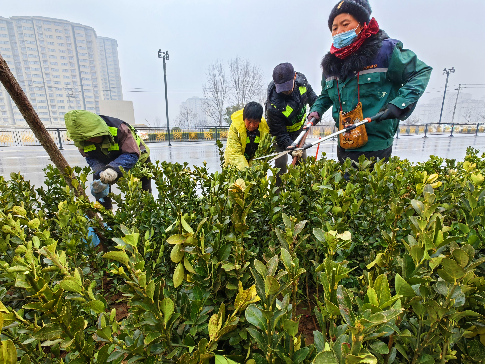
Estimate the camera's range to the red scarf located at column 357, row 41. I'd estimate 1.58 metres.
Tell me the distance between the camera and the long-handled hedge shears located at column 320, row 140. I'd say 1.60 metres.
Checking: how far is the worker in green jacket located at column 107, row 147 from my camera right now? About 1.88 metres from the camera.
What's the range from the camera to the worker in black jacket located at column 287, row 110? About 2.03 metres.
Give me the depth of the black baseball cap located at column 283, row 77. I'd estimate 1.91 metres.
